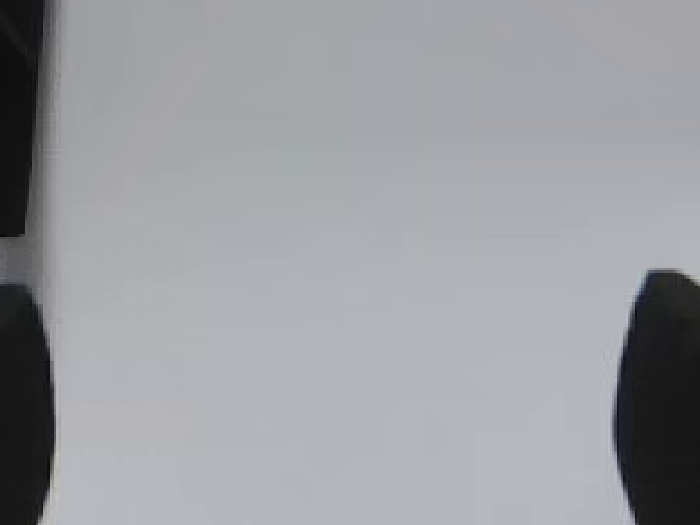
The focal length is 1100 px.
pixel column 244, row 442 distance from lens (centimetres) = 36.5
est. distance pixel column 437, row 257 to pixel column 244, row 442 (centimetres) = 9.5
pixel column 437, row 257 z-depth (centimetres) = 40.1
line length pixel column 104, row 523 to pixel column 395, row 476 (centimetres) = 9.1
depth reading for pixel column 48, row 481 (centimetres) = 12.3
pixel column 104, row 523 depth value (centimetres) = 35.2
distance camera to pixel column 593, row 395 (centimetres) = 37.5
